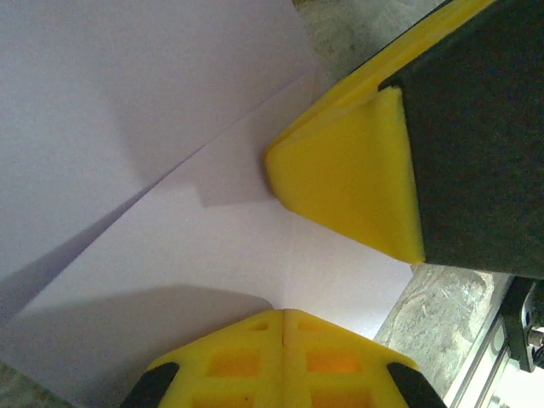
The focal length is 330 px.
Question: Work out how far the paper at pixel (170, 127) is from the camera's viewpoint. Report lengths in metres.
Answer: roughly 0.072 m

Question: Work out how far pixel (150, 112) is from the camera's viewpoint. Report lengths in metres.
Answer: roughly 0.069 m

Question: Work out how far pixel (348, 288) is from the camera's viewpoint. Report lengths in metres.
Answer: roughly 0.114 m

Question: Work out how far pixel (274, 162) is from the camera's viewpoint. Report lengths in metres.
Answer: roughly 0.081 m

